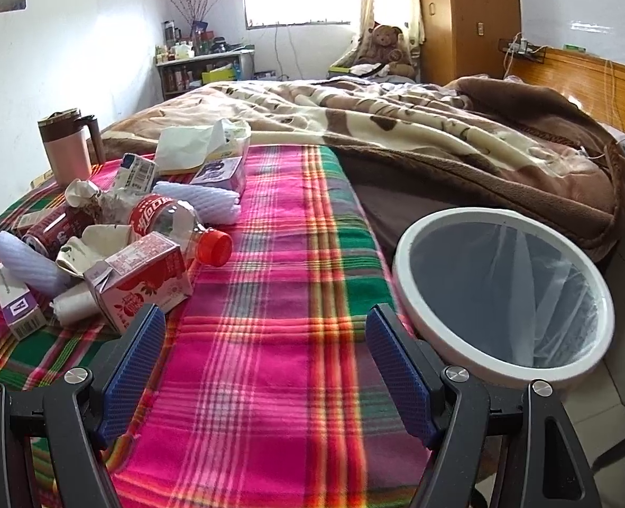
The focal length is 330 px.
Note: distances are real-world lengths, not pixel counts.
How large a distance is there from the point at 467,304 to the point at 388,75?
2.304 metres

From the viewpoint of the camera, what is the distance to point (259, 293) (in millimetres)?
256

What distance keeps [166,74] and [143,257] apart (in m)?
2.583

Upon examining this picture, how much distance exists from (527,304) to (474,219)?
5.35 inches

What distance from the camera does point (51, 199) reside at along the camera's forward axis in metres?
0.407

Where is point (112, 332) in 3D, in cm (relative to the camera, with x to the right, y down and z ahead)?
(-15.0, 6.4, 21.2)

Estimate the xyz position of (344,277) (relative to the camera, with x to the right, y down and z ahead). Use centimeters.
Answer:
(2.7, 1.9, 27.2)

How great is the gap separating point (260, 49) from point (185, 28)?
2.335 ft

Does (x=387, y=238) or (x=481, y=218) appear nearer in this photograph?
(x=481, y=218)

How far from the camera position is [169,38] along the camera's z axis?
6.792 ft

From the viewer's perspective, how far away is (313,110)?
91.5 cm

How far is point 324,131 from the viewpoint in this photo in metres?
0.827

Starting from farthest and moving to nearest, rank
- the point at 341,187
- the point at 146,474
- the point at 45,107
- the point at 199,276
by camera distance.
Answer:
the point at 45,107 → the point at 341,187 → the point at 199,276 → the point at 146,474

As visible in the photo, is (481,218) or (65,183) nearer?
(481,218)

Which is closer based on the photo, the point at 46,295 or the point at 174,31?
the point at 46,295

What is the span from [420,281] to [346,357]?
16.4cm

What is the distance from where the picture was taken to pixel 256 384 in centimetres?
18.6

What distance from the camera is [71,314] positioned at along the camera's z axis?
0.199m

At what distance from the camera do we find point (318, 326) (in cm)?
22.6

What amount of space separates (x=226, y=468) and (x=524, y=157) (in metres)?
0.824

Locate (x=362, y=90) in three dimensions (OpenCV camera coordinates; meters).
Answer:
(0.262, -0.763, 1.398)

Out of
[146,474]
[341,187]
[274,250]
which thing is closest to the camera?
[146,474]

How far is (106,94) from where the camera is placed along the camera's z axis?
1522 mm
